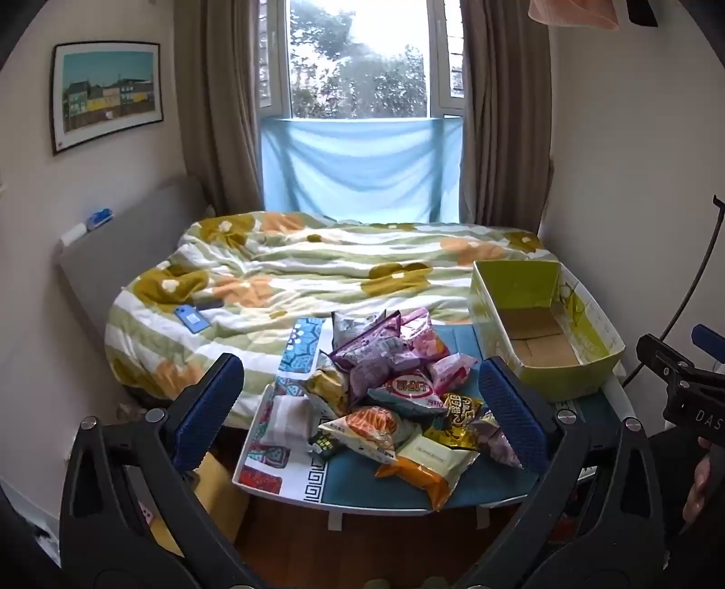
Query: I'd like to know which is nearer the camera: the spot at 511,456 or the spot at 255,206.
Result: The spot at 511,456.
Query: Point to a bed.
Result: 289,267
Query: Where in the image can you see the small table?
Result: 480,492
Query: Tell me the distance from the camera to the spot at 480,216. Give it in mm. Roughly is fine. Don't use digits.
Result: One thousand five hundred seven millimetres.
